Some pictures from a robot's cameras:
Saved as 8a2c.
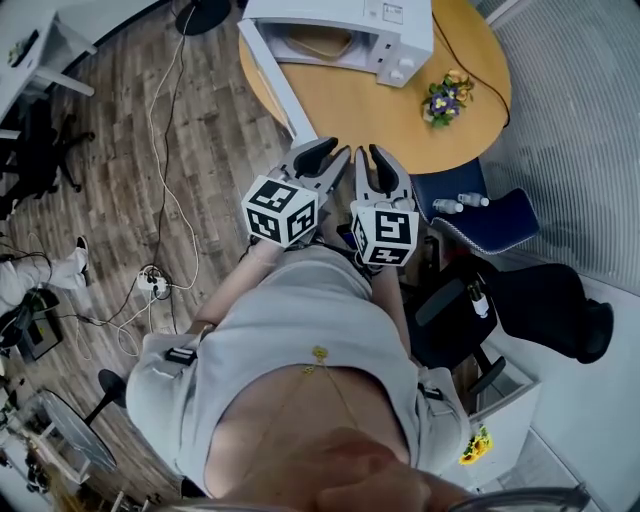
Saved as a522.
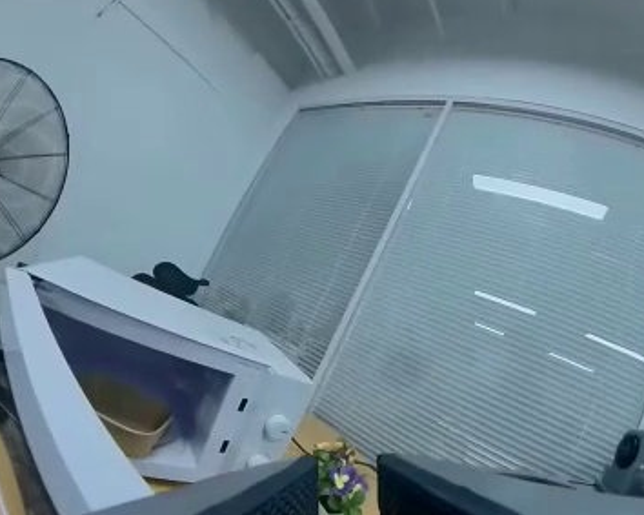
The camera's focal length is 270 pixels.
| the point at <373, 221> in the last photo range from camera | 121.8 cm |
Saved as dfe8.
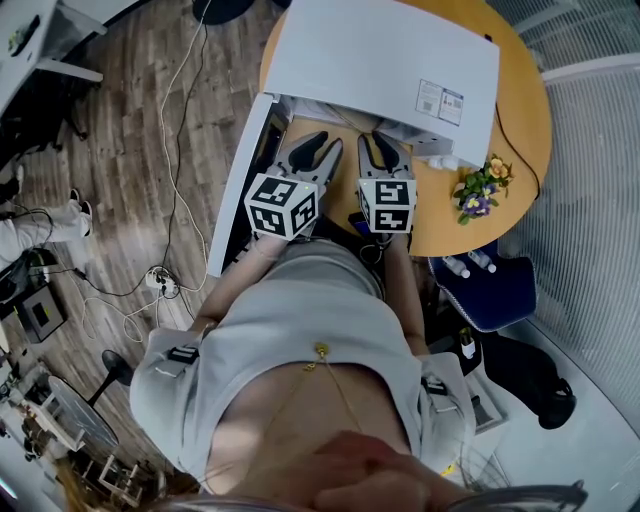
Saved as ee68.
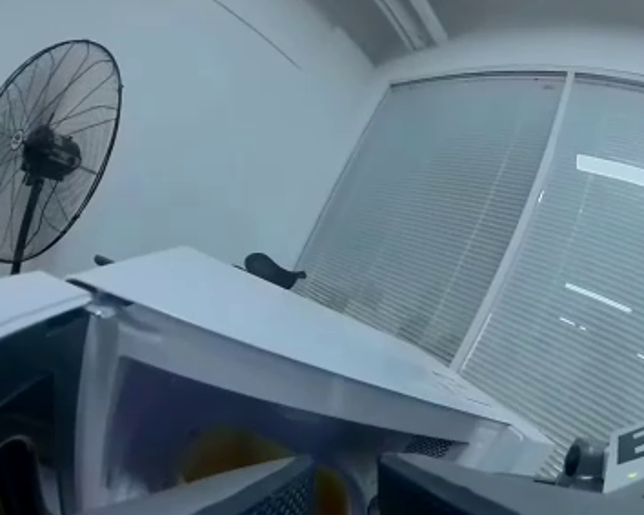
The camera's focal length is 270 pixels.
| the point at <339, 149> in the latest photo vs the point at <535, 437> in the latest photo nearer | The point at <535, 437> in the latest photo |
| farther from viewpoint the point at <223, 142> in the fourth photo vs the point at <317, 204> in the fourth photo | The point at <317, 204> in the fourth photo |
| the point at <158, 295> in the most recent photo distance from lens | 13.2 cm |
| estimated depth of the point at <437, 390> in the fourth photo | 20.1 cm |
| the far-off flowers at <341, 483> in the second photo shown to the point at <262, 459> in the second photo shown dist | 13.2 cm |
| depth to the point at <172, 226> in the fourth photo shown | 133.2 cm |
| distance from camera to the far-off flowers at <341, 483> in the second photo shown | 33.6 cm |
